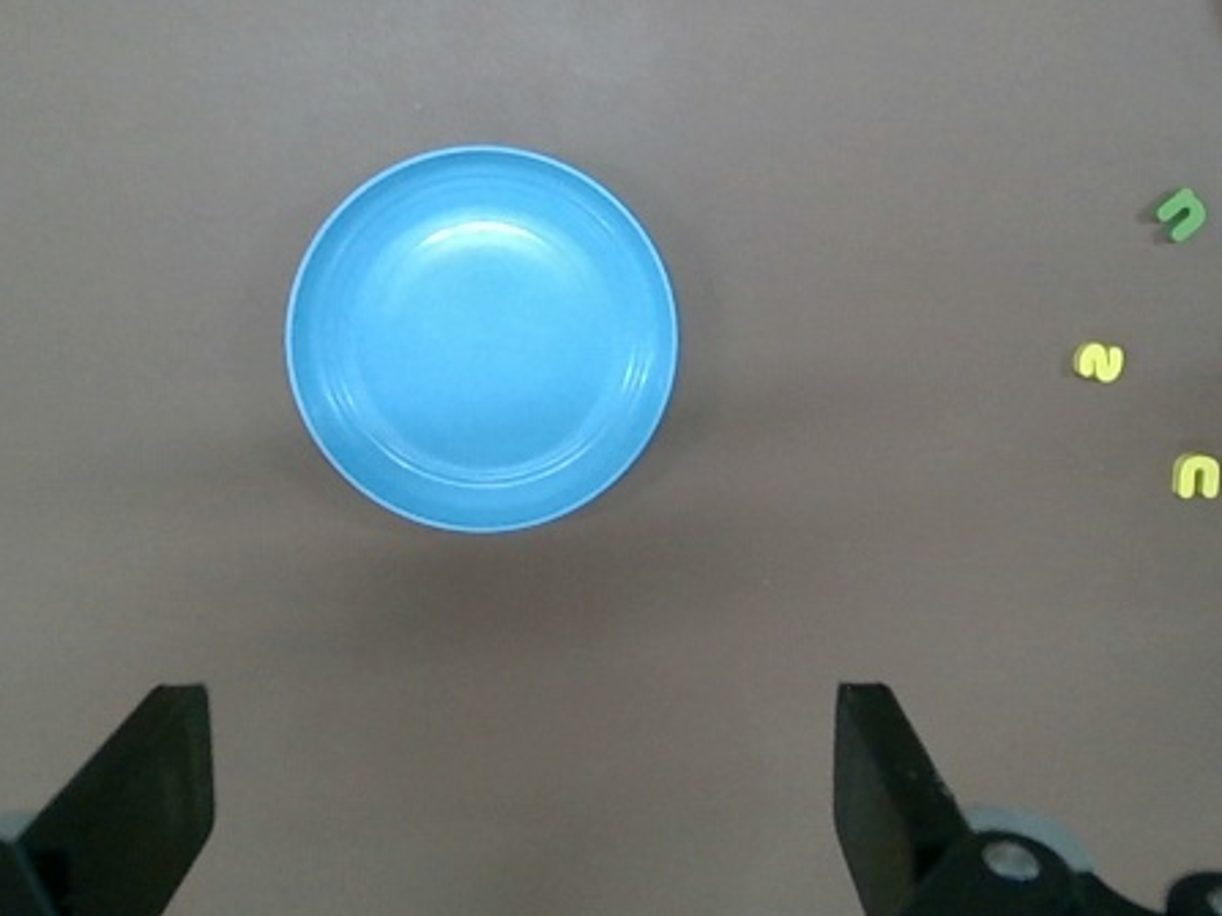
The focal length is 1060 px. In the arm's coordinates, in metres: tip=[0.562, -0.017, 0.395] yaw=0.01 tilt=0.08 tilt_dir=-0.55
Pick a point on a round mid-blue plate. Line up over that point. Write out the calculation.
Round mid-blue plate: pixel (485, 307)
Spot straight below the gripper: (526, 331)
Gap right in the image ≈ -0.021 m
Gap up in the image ≈ 0.013 m
Image right, in the arm's axes = (cos(yaw), sin(yaw)) = (cos(0.01), sin(0.01)) = (1.000, 0.010)
Image up, in the arm's axes = (-sin(yaw), cos(yaw)) = (-0.010, 1.000)
Move = gap right × image right + gap up × image up = -0.021 × (1.000, 0.010) + 0.013 × (-0.010, 1.000) = (-0.021, 0.013) m
New position = tip + move = (0.562, -0.017) + (-0.021, 0.013) = (0.541, -0.004) m
Distance to move = √((-0.021)² + 0.013²) = 0.025 m
Lined up to begin with (within 0.02 m)? 0.025 ≥ 0.02, so no
